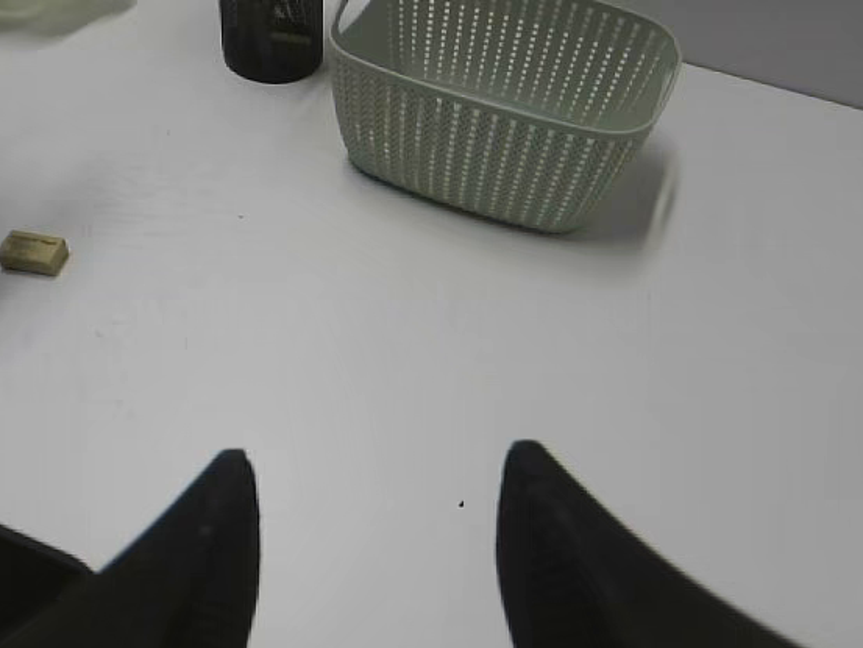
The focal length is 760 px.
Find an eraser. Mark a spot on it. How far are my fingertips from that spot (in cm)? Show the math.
Where the fingertips would meet: at (383, 506), depth ≈ 12.1 cm
Eraser: at (33, 252), depth ≈ 44.0 cm
Ahead = object depth - fingertip depth = 44.0 - 12.1 = 31.9 cm
Right of the fingertips ≈ -20.3 cm
Down from the fingertips ≈ -7.9 cm
Straight-line distance = sqrt(ahead^2 + right^2 + down^2) = sqrt(31.9^2 + (-20.3)^2 + (-7.9)^2) = 38.6 cm
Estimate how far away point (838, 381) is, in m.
0.44
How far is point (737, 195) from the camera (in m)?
0.54
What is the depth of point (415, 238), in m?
0.49
